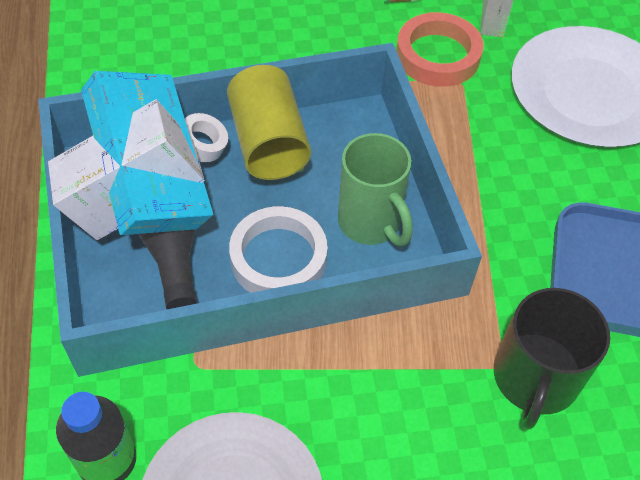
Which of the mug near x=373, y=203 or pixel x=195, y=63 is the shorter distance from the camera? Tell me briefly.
That would be the mug near x=373, y=203.

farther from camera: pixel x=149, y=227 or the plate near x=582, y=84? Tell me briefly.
The plate near x=582, y=84, by depth.

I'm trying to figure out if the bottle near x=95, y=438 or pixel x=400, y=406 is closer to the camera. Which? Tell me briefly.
Should be the bottle near x=95, y=438.

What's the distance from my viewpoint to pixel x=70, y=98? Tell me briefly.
About 929 millimeters.

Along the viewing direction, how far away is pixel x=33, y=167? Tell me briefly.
I'd say 2147 millimeters.

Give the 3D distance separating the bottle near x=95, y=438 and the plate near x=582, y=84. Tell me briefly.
roughly 714 millimeters

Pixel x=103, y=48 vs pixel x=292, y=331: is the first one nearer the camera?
no

